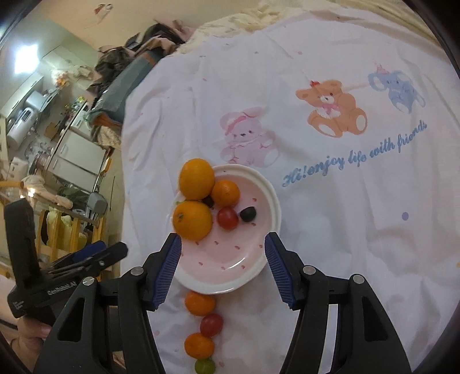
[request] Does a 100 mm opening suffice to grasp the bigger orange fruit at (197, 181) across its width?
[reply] Yes.
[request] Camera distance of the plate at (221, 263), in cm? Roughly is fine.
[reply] About 24 cm.
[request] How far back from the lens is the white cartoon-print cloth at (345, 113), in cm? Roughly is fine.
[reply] About 21 cm.
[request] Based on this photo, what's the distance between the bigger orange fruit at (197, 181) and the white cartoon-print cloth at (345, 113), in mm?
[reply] About 258 mm.
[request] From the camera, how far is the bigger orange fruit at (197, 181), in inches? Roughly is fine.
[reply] About 10 in.
